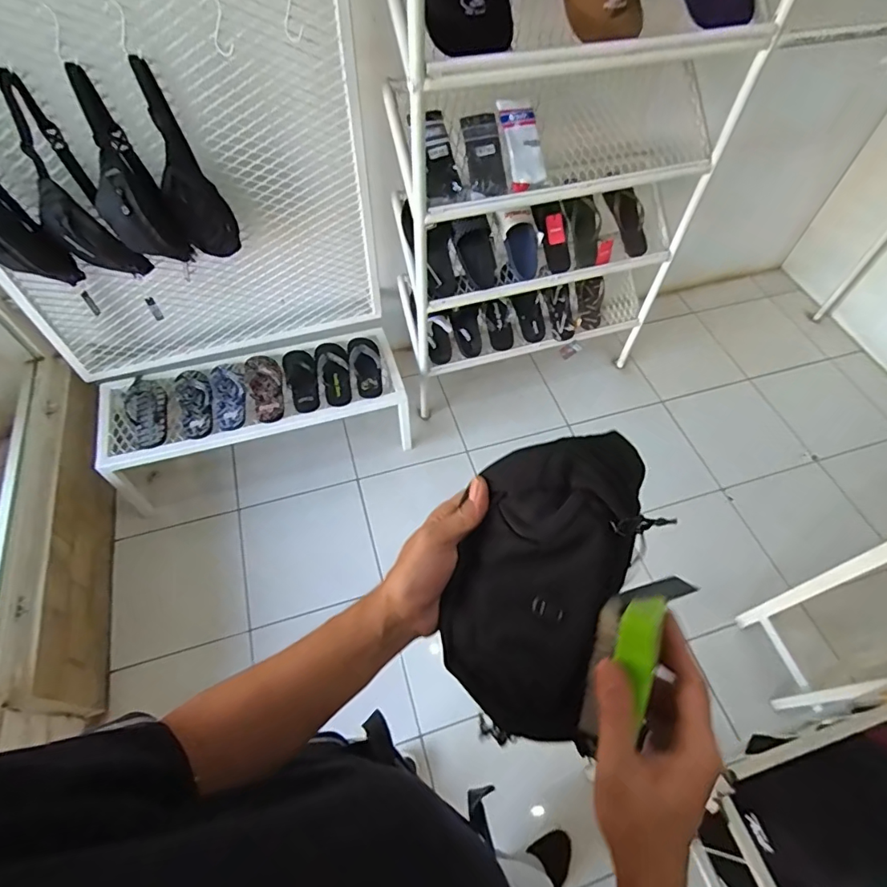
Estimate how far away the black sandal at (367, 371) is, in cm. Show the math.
Edges: (361, 337), (371, 398)
Real span: about 19.7 cm
Span in pixels = sqrt((371 - 361)^2 + (398 - 337)^2) = 62 px
Focal length: about 500 px
Distance from the camera = focal length * real span / span in pixels = 500 * 19.7 / 62 = 158.9 cm
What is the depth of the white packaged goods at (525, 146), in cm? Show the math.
Edges: (513, 100), (530, 189)
Real span: about 22.1 cm
Span in pixels = sqrt((530 - 513)^2 + (189 - 100)^2) = 91 px
Distance from the camera = focal length * real span / span in pixels = 500 * 22.1 / 91 = 121.4 cm
